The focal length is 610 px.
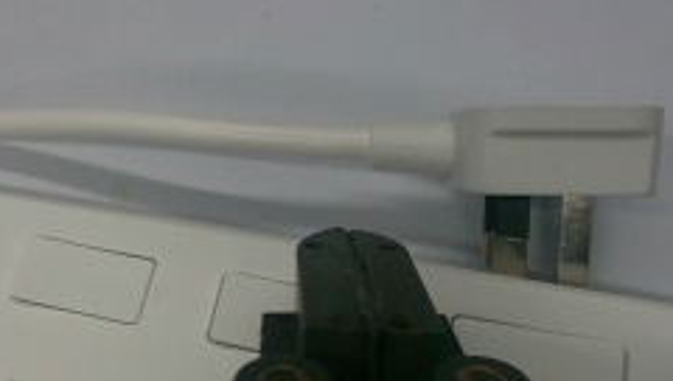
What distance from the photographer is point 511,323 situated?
0.109 meters

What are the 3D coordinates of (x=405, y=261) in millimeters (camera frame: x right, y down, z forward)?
(11, 12, 99)

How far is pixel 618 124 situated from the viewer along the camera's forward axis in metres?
0.111

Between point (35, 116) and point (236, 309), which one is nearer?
point (236, 309)

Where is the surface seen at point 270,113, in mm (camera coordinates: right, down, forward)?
(-18, -20, 161)

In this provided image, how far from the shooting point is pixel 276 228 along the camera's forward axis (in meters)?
0.148

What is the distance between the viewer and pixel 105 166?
15.9 cm

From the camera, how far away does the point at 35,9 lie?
0.184m

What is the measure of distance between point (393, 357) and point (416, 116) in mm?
92

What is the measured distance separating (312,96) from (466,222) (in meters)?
0.052

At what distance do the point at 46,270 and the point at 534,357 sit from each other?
0.096 meters

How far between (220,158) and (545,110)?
0.265ft

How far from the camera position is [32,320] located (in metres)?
0.117

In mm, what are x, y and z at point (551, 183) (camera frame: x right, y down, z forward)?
(38, -1, 113)

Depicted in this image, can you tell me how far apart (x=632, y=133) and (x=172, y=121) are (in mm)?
92

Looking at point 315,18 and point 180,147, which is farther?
point 315,18

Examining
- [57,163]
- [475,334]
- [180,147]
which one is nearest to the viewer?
[475,334]

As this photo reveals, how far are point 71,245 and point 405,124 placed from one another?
0.241 feet

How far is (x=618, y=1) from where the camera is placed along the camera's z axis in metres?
0.165

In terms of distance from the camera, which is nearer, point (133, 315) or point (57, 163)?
point (133, 315)

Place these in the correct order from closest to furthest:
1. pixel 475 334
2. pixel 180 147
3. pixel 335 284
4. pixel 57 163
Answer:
pixel 335 284
pixel 475 334
pixel 180 147
pixel 57 163

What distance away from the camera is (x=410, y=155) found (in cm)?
12.6

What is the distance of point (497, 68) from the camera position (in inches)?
6.32
